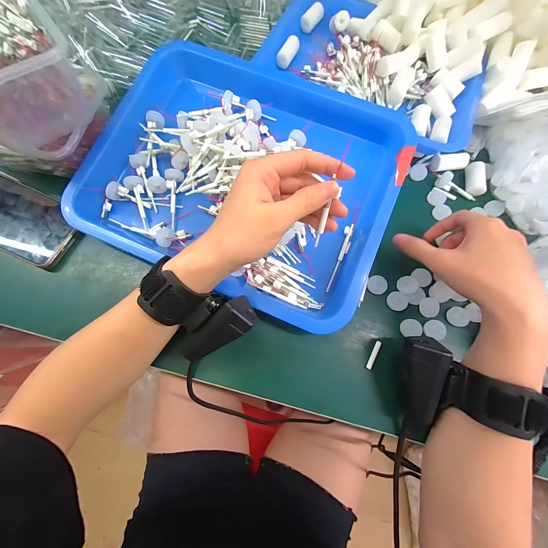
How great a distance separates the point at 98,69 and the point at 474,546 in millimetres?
649

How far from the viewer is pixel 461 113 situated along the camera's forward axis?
0.30 metres

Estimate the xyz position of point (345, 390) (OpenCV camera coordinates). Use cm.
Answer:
(7.4, 12.0, 24.5)

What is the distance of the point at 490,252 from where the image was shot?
192mm

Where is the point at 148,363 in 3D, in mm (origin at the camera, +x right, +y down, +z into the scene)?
(-117, 83, 221)

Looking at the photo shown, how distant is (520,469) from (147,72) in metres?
0.52

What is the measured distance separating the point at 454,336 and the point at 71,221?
430mm

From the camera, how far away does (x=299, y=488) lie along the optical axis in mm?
382

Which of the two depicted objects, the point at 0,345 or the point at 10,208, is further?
the point at 0,345

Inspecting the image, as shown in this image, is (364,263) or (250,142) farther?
(250,142)

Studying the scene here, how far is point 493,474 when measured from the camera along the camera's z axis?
0.17 m

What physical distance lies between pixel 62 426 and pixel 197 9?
580 mm

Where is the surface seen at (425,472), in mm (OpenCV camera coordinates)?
(138, 181, 217)

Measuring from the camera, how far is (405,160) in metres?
0.26

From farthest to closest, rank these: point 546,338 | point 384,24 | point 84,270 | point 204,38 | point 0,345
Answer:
1. point 0,345
2. point 204,38
3. point 384,24
4. point 84,270
5. point 546,338

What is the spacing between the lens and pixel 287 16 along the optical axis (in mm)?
339

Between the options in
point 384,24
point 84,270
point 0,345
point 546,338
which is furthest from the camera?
point 0,345

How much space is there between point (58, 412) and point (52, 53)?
279mm

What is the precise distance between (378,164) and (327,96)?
10.6 centimetres

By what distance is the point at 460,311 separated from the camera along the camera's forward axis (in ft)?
0.86

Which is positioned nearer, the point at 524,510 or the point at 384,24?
the point at 524,510

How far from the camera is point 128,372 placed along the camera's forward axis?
0.21 meters

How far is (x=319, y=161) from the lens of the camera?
0.18m
